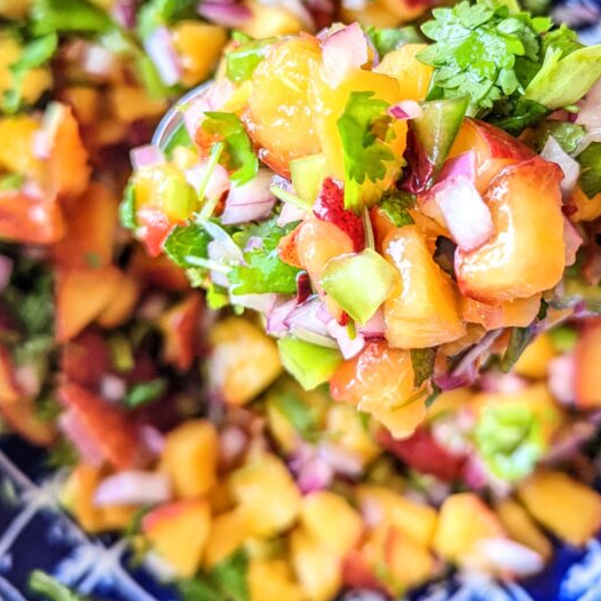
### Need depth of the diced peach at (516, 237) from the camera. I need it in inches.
It's about 9.3 in away.

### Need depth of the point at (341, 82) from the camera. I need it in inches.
It's about 9.7 in away.

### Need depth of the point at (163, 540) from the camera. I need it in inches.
It's about 11.9 in away.

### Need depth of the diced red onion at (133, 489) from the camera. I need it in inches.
It's about 12.0 in away.

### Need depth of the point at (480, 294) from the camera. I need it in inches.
It's about 9.5 in away.

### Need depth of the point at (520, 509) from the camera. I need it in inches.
It's about 12.3 in away.

